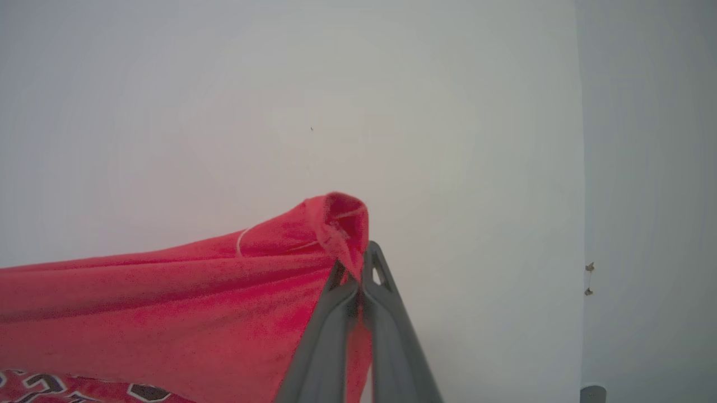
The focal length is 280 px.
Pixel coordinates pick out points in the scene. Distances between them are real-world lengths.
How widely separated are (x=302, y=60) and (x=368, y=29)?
0.097 metres

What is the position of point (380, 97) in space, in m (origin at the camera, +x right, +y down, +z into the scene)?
(0.030, -0.142, 0.382)

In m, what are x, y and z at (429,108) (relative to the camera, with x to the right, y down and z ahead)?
(0.098, -0.126, 0.380)

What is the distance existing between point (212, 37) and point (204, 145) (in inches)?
5.79

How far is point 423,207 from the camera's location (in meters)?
0.399

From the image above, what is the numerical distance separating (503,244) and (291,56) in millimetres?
402

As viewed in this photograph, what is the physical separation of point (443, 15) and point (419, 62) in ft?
0.228

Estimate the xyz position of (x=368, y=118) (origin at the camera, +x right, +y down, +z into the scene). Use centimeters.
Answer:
(1.5, -11.4, 38.7)

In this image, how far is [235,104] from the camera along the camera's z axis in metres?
0.389

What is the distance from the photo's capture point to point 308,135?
395mm

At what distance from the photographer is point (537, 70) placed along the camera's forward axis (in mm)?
369

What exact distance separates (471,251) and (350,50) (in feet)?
1.088

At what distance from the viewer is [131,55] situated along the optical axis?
1.226 feet

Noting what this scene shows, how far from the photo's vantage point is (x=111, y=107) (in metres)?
0.387

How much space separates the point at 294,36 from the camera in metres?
0.370

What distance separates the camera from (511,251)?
0.409m

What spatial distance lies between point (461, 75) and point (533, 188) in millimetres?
190

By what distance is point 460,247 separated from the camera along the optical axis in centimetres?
40.7
